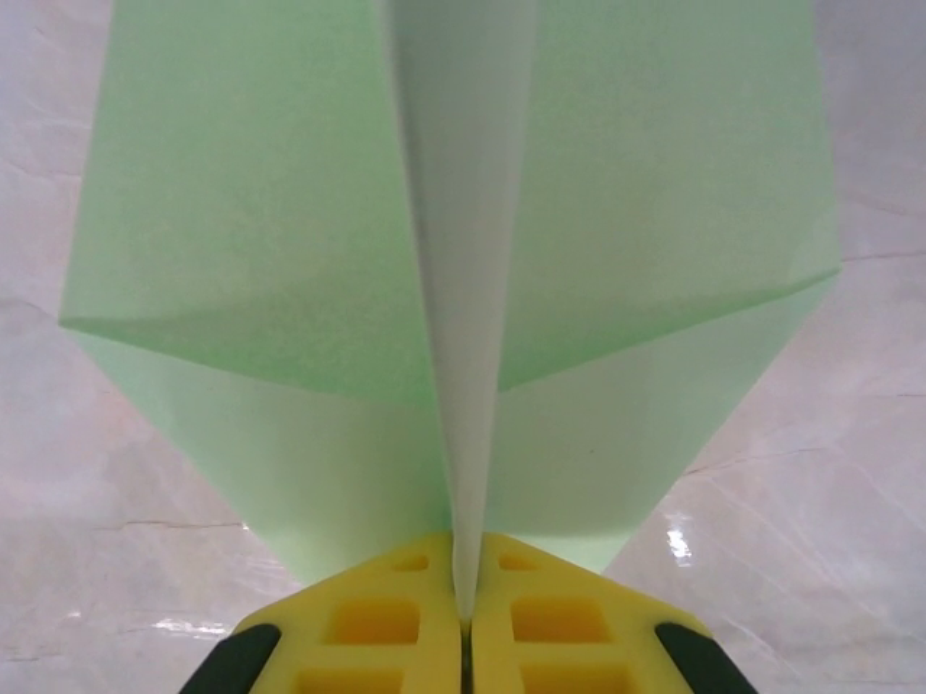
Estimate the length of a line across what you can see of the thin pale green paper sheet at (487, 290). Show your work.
Physical size: about 14.5 cm
Edges: (67, 290), (823, 290)
Size in pixels = 823 - 67 = 756 px
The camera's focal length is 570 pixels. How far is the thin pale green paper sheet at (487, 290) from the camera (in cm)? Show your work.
Depth = focal length * physical size / size in pixels = 570 * 14.5 / 756 = 10.9 cm
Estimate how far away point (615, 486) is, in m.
0.112
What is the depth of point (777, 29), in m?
0.089
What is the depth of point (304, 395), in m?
0.114
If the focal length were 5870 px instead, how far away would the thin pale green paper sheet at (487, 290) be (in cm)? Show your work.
Depth = focal length * physical size / size in pixels = 5870 * 14.5 / 756 = 112.6 cm
